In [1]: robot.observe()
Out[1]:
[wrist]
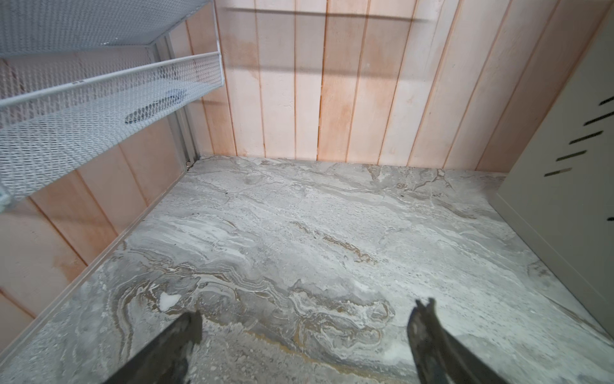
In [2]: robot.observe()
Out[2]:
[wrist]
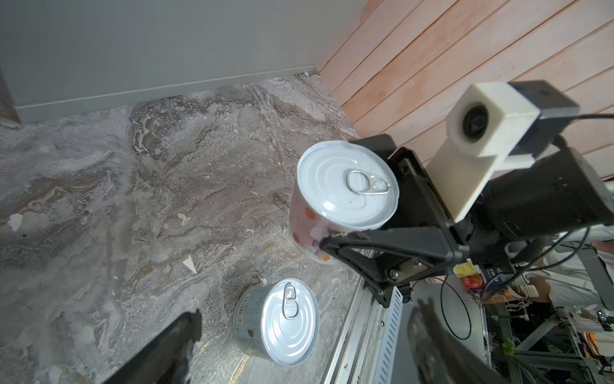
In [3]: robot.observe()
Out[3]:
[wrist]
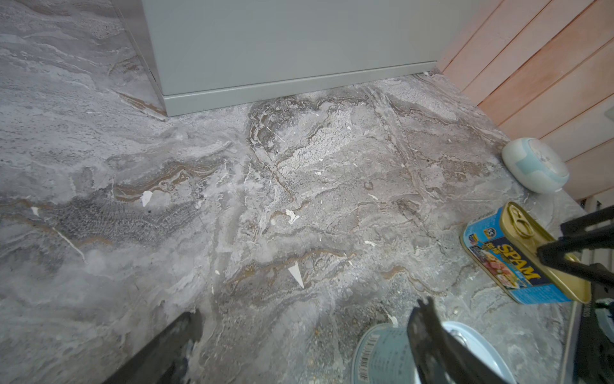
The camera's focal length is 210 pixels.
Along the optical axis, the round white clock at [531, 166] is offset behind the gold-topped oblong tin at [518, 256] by 13.2 cm.
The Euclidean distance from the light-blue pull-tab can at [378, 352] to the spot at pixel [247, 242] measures 11.9 cm.
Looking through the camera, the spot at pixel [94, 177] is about 16.4 cm away.
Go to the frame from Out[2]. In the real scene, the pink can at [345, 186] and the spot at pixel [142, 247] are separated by 20.5 cm, point to point.
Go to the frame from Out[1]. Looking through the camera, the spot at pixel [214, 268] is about 24.9 cm away.
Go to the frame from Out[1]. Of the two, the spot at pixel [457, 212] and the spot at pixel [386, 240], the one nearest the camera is the spot at pixel [386, 240].
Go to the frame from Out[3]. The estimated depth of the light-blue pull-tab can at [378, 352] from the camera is 14.3 cm.
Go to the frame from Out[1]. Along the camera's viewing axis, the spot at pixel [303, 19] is 36.3 cm out.
